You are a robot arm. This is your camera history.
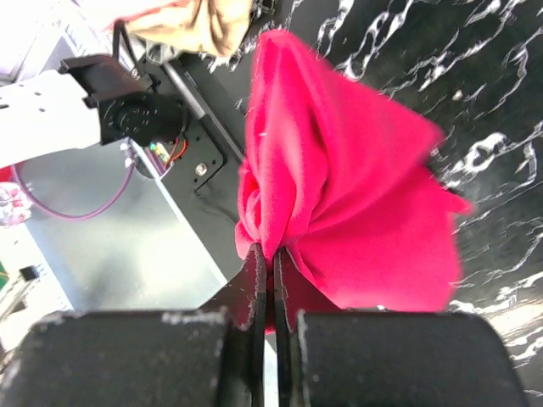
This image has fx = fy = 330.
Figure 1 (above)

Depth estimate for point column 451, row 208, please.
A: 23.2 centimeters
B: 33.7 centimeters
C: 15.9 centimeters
B: 33.7 centimeters
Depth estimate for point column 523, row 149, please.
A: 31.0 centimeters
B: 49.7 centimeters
A: 31.0 centimeters
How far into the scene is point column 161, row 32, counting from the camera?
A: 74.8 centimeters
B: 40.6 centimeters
B: 40.6 centimeters
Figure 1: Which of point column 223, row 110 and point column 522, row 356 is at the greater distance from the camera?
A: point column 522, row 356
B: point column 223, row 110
B: point column 223, row 110
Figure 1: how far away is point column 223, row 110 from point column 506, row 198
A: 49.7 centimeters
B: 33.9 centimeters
B: 33.9 centimeters
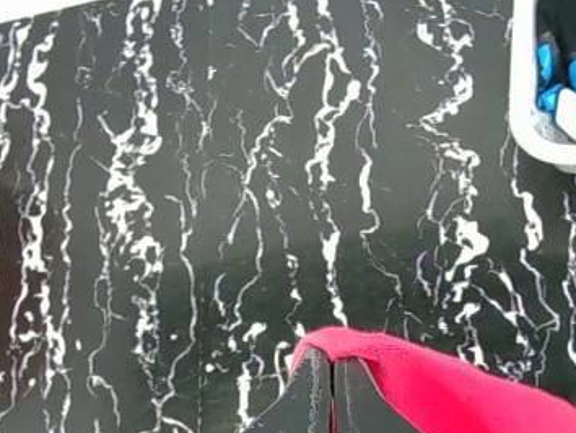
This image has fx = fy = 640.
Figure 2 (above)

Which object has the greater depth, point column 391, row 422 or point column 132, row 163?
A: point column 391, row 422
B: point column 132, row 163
B: point column 132, row 163
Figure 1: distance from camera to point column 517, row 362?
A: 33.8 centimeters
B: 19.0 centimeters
A: 33.8 centimeters
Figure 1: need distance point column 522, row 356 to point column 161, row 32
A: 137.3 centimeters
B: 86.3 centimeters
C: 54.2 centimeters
C: 54.2 centimeters
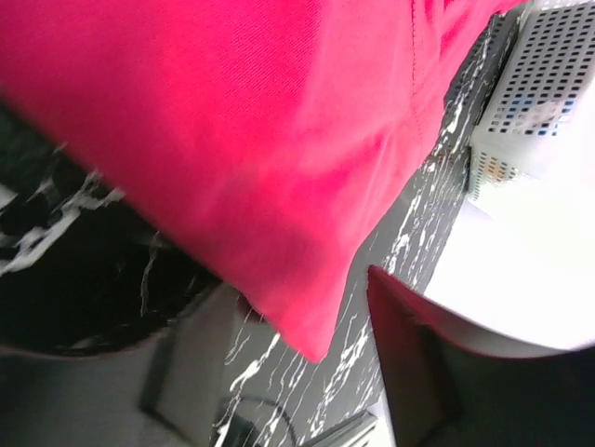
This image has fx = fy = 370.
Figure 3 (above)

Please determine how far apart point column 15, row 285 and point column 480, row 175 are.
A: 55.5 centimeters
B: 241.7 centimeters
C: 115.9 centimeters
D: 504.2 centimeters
A: 55.5 centimeters
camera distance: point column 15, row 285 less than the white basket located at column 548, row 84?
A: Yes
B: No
A: Yes
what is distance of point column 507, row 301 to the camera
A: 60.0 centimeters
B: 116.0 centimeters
A: 60.0 centimeters
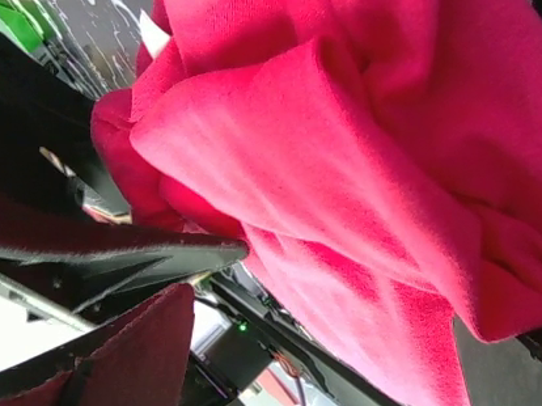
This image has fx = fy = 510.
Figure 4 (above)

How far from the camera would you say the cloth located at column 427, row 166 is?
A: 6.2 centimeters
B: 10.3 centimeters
B: 10.3 centimeters
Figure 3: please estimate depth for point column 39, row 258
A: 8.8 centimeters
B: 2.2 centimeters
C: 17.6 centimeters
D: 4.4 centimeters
A: 8.8 centimeters
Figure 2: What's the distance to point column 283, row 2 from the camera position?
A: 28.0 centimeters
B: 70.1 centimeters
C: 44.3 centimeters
B: 70.1 centimeters
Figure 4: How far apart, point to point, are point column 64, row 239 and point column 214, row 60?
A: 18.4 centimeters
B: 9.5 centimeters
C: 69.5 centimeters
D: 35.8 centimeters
B: 9.5 centimeters
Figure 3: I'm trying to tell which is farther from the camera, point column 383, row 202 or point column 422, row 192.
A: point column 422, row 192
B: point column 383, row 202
A: point column 422, row 192
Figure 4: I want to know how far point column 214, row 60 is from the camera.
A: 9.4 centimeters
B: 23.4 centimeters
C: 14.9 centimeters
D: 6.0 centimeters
C: 14.9 centimeters
